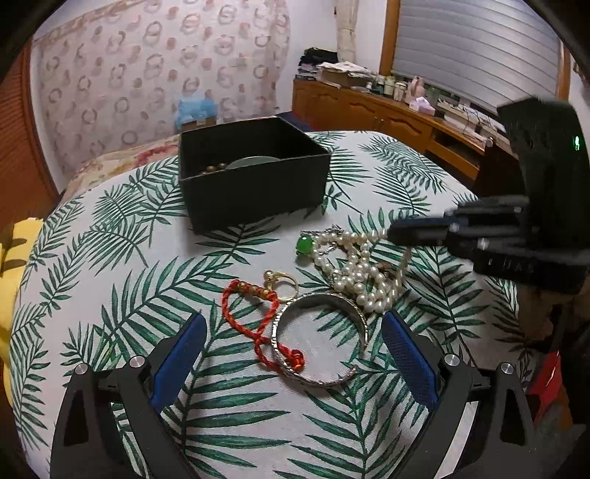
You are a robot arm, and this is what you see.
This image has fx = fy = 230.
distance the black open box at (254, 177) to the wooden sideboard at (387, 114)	145.6 cm
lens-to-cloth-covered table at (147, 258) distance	16.5 cm
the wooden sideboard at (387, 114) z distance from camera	118.5 cm
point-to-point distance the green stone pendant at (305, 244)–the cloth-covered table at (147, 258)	13.4 cm
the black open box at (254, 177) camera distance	16.7 cm
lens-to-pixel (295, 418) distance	10.0 cm
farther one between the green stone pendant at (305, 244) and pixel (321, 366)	The green stone pendant at (305, 244)
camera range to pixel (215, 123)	159.8 cm
